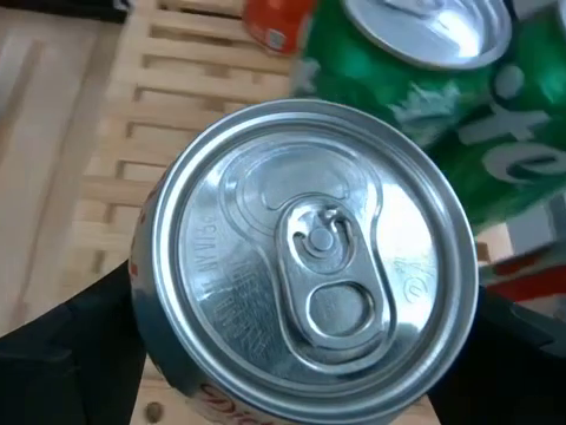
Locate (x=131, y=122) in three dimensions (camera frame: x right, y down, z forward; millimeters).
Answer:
(-92, -55, 225)

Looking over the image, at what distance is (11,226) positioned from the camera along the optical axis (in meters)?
0.342

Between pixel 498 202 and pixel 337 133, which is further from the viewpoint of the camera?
pixel 498 202

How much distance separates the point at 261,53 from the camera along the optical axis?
26.3cm

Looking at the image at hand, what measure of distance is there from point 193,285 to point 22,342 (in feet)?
0.101

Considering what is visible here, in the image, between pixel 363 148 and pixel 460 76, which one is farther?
pixel 460 76

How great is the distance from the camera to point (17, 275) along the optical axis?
0.326 meters

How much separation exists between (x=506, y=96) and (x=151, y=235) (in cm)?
14.3

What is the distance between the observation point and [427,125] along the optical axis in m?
0.131

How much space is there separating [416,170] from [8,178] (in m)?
0.415

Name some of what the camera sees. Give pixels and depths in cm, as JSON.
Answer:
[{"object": "held can", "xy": [304, 266], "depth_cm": 5.7}]

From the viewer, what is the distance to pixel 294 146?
0.064 m

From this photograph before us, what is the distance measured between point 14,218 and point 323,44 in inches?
13.97

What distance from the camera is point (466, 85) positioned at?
0.403ft

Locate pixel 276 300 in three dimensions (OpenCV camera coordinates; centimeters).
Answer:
(-0.1, 1.3, 5.5)

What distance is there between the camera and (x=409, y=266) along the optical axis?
0.064 metres

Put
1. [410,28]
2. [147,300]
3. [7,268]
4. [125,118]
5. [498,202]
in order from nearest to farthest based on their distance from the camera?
[147,300], [410,28], [498,202], [125,118], [7,268]

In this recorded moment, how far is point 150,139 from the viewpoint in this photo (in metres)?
0.223
